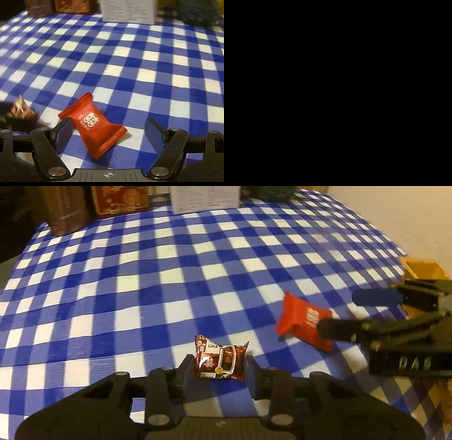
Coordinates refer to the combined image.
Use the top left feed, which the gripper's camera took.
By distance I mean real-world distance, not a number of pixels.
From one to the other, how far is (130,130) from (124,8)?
29.4cm

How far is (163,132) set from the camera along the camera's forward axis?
0.325ft

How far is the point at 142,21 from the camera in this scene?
0.39m

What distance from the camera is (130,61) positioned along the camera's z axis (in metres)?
0.29

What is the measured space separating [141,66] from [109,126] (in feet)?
0.43

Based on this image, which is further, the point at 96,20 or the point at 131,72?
the point at 96,20

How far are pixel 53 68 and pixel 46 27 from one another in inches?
7.26

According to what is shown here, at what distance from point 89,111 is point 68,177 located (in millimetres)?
133

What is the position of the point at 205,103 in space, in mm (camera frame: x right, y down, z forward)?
(130, 19, 220)

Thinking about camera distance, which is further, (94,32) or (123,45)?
(94,32)

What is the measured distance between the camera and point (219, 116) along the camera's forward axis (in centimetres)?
20.3

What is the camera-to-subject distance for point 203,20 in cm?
35.4

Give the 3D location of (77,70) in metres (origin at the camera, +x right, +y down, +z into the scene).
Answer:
(-0.057, -0.033, 0.285)

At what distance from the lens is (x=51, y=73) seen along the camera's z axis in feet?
0.93

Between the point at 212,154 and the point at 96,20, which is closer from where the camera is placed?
the point at 212,154

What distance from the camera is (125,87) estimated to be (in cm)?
25.1

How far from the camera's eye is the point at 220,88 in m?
0.24
